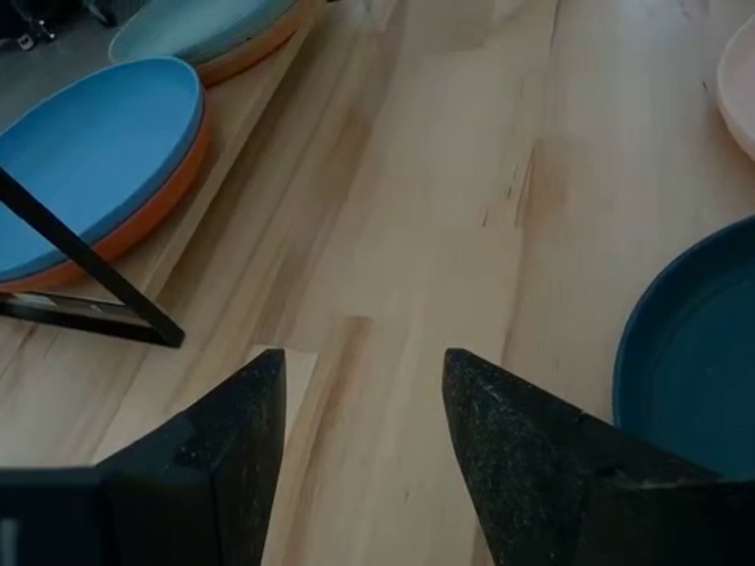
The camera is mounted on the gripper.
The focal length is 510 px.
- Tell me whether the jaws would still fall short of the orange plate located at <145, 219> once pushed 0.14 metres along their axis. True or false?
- true
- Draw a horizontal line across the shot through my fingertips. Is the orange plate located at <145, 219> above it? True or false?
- true
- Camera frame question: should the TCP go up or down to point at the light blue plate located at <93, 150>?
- up
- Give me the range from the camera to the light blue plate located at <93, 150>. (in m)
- 0.345 metres
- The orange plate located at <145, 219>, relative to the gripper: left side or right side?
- left
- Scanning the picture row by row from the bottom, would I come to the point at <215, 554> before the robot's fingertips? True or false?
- true
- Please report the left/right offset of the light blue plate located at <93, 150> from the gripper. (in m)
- left by 0.169 metres
